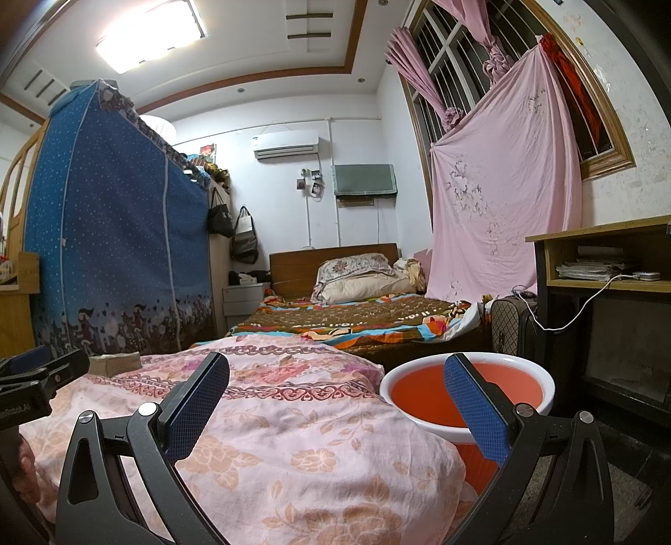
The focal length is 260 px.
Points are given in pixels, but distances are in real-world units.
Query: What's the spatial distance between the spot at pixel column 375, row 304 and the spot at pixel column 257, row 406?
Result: Approx. 172.6 cm.
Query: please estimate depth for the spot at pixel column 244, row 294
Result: Approx. 236.7 cm.
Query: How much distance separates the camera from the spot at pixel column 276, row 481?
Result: Approx. 13.6 cm.
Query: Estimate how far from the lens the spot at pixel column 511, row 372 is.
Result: Approx. 35.9 cm.
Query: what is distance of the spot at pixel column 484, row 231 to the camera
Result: Approx. 134.0 cm.
